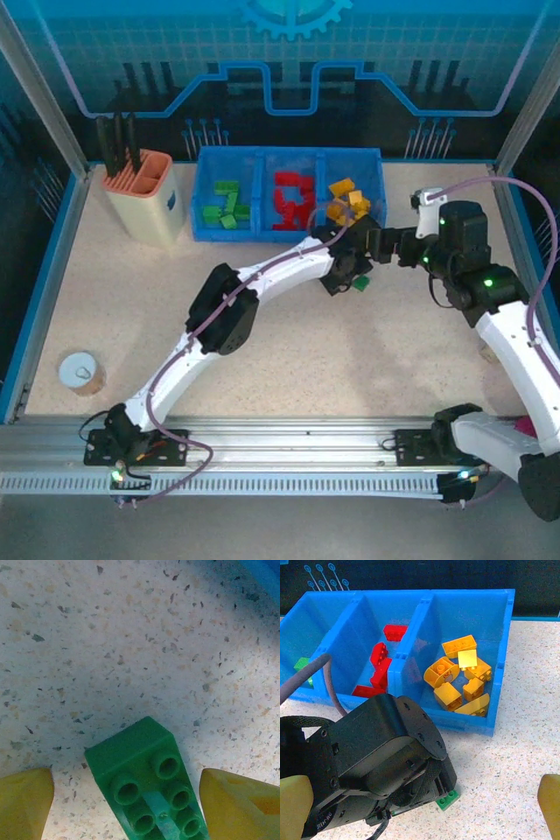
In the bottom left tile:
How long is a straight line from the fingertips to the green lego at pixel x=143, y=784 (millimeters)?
11mm.
